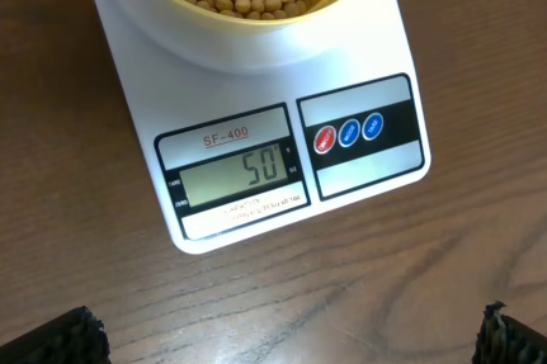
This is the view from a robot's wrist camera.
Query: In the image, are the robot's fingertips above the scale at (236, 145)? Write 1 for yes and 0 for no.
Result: 0.
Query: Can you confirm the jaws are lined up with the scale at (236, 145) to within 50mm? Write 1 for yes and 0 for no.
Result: 1
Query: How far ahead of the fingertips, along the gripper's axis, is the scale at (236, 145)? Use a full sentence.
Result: The fingertips would draw even with the scale at (236, 145) after a forward move of 0.12m.
